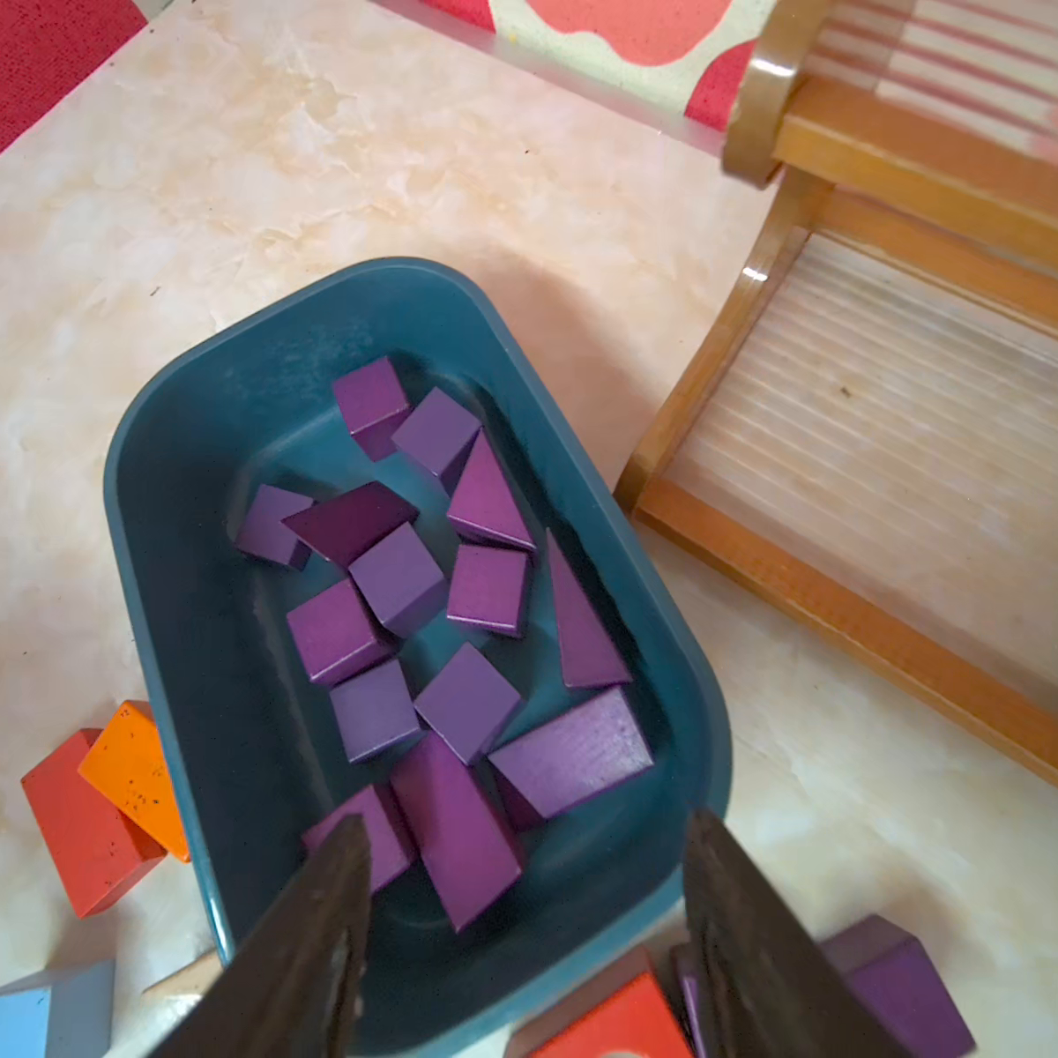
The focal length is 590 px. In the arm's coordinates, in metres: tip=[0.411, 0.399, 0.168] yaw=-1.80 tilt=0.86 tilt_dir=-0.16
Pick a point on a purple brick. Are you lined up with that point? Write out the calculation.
Purple brick: pixel (342, 526)
Where the gripper would land if it went straight down: (553, 808)
Gap right in the picture ≈ -0.088 m
Gap up in the picture ≈ 0.101 m
Picture right, in the arm's axes = (cos(yaw), sin(yaw)) = (cos(-1.80), sin(-1.80)) = (-0.227, -0.974)
Picture up, in the arm's axes = (-sin(yaw), cos(yaw)) = (0.974, -0.227)
Move = gap right * picture right + gap up * picture up = -0.088 * (-0.227, -0.974) + 0.101 * (0.974, -0.227) = (0.118, 0.063) m
New position = tip + move = (0.411, 0.399) + (0.118, 0.063) = (0.529, 0.462) m
Distance to move = sqrt(0.118^2 + 0.063^2) = 0.134 m
Lined up (within 0.02 m)? 0.134 >= 0.02, so no
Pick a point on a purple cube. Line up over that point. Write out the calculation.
Purple cube: pixel (472, 853)
Where the gripper would land if it went straight down: (553, 808)
Gap right in the picture ≈ -0.029 m
Gap up in the picture ≈ -0.014 m
Picture right, in the arm's axes = (cos(yaw), sin(yaw)) = (cos(-1.80), sin(-1.80)) = (-0.227, -0.974)
Picture up, in the arm's axes = (-sin(yaw), cos(yaw)) = (0.974, -0.227)
Move = gap right * picture right + gap up * picture up = -0.029 * (-0.227, -0.974) + (-0.014) * (0.974, -0.227) = (-0.007, 0.031) m
New position = tip + move = (0.411, 0.399) + (-0.007, 0.031) = (0.404, 0.430) m
Distance to move = sqrt((-0.007)^2 + 0.031^2) = 0.032 m
Lined up already (within 0.02 m)? 0.032 >= 0.02, so no
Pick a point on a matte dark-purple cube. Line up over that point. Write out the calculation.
Matte dark-purple cube: pixel (371, 398)
Where the gripper would land if it went straight down: (553, 808)
Gap right in the picture ≈ -0.080 m
Gap up in the picture ≈ 0.157 m
Picture right, in the arm's axes = (cos(yaw), sin(yaw)) = (cos(-1.80), sin(-1.80)) = (-0.227, -0.974)
Picture up, in the arm's axes = (-sin(yaw), cos(yaw)) = (0.974, -0.227)
Move = gap right * picture right + gap up * picture up = -0.080 * (-0.227, -0.974) + 0.157 * (0.974, -0.227) = (0.171, 0.042) m
New position = tip + move = (0.411, 0.399) + (0.171, 0.042) = (0.582, 0.441) m
Distance to move = sqrt(0.171^2 + 0.042^2) = 0.176 m
Lined up already (within 0.02 m)? 0.176 >= 0.02, so no
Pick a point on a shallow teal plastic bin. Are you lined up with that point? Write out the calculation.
Shallow teal plastic bin: pixel (230, 424)
Where the gripper would land if it went straight down: (553, 808)
Gap right in the picture ≈ -0.145 m
Gap up in the picture ≈ 0.148 m
Picture right, in the arm's axes = (cos(yaw), sin(yaw)) = (cos(-1.80), sin(-1.80)) = (-0.227, -0.974)
Picture up, in the arm's axes = (-sin(yaw), cos(yaw)) = (0.974, -0.227)
Move = gap right * picture right + gap up * picture up = -0.145 * (-0.227, -0.974) + 0.148 * (0.974, -0.227) = (0.177, 0.108) m
New position = tip + move = (0.411, 0.399) + (0.177, 0.108) = (0.588, 0.507) m
Distance to move = sqrt(0.177^2 + 0.108^2) = 0.207 m
Lined up (within 0.02 m)? 0.207 >= 0.02, so no
